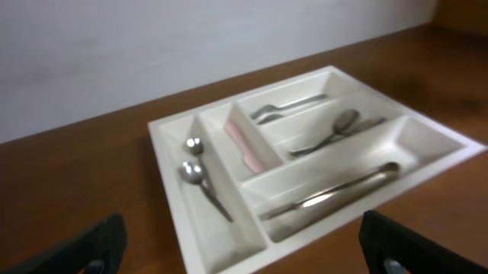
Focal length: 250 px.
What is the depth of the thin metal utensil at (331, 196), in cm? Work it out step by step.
Actual size ≈ 3.1 cm
Edges: (328, 188), (336, 207)
Size in the image = sqrt((336 - 328)^2 + (207 - 188)^2) = 21 px
Distance = focal length * actual size / size in the image = 250 * 3.1 / 21 = 36.9 cm
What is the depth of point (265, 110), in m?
0.52
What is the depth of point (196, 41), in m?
0.60
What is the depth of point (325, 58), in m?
0.74
